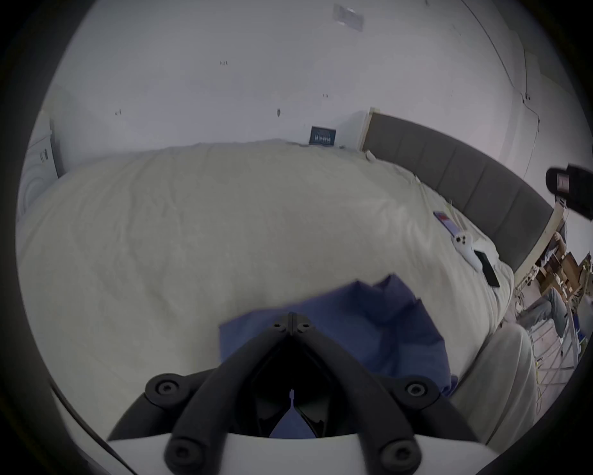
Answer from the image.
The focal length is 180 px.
Q: Tell me the distance from the camera to the spot at <451, 232>. Answer in a sentence.
A: The range from the camera to the spot at <451, 232> is 18 inches.
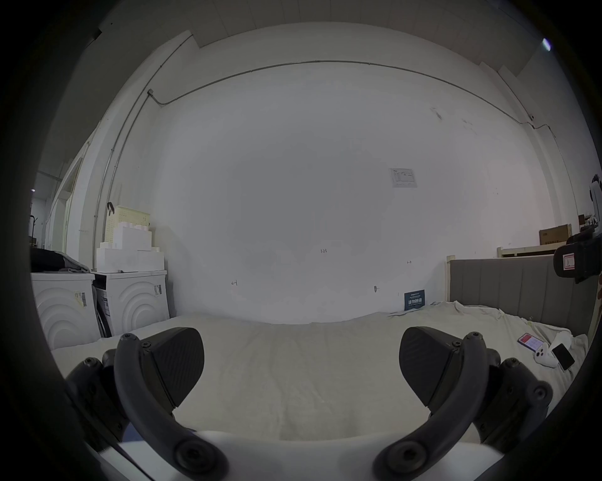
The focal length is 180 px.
Q: Tell me the distance from the camera to the spot at <231, 320>. Answer in a sentence.
A: The range from the camera to the spot at <231, 320> is 43 inches.
